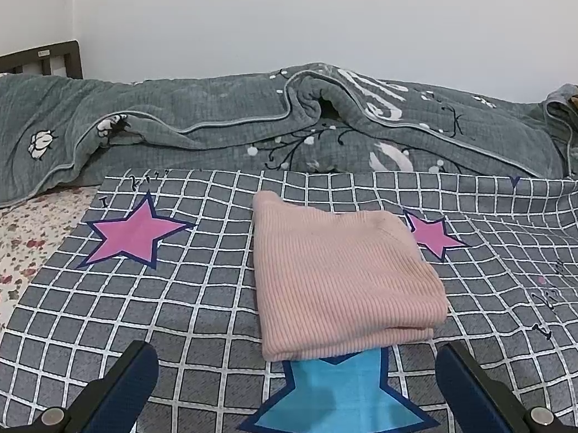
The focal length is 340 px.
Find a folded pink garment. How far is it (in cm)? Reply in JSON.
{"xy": [346, 279], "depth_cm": 33.8}
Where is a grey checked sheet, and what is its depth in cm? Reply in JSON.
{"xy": [203, 306], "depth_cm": 36.0}
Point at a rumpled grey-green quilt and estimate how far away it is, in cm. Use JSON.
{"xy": [191, 123], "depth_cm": 60.7}
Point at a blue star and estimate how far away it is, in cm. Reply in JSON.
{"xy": [340, 410], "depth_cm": 27.4}
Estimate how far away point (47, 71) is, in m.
0.76
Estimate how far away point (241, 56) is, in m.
0.89
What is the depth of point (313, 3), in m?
0.78
